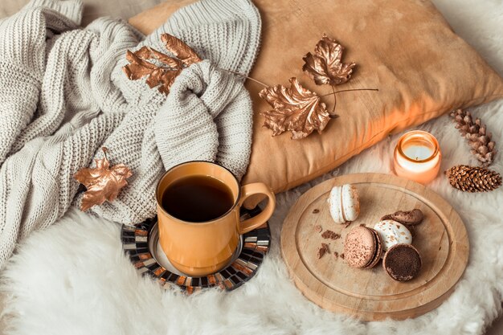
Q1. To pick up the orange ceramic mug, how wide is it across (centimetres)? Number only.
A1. 10.3

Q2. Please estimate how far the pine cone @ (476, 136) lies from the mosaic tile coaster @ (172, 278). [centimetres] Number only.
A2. 40.8

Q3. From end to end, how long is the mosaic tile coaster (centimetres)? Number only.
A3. 14.3

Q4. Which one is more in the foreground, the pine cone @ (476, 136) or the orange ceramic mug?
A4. orange ceramic mug

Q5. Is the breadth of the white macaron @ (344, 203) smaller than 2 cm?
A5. no

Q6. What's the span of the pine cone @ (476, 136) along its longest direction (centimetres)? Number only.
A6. 7.5

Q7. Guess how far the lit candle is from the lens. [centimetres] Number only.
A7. 108.7

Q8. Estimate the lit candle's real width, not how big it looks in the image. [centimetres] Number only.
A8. 5.3

